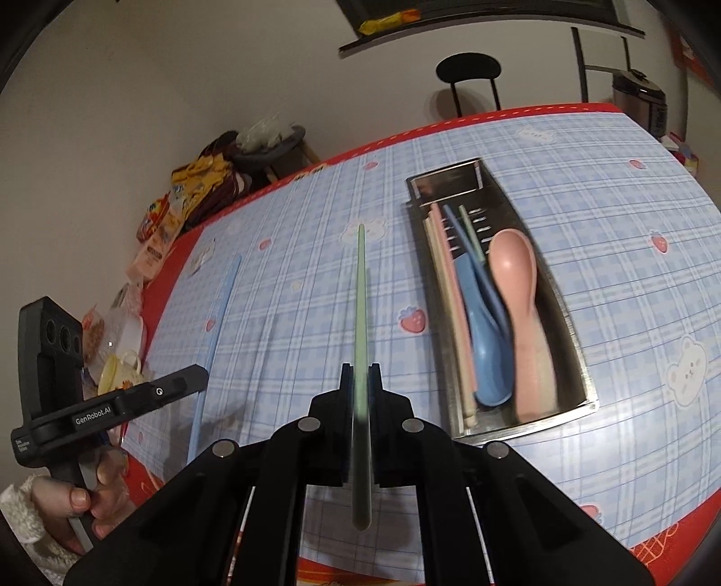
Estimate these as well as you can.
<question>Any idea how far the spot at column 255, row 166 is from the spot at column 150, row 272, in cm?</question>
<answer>The segment joining the spot at column 255, row 166 and the spot at column 150, row 272 has a length of 57.6cm.</answer>
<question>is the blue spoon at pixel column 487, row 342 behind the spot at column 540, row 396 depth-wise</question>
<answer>Yes</answer>
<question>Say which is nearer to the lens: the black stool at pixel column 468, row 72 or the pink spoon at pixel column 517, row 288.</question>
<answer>Looking at the black stool at pixel column 468, row 72 and the pink spoon at pixel column 517, row 288, the camera sits closer to the pink spoon.</answer>
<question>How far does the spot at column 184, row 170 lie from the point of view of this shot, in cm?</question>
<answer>The distance between the lens and the spot at column 184, row 170 is 89.6cm.</answer>
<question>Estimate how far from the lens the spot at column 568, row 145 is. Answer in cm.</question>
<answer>Relative to the camera, the spot at column 568, row 145 sits at a depth of 27.6cm.</answer>
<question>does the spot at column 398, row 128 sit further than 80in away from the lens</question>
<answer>No</answer>
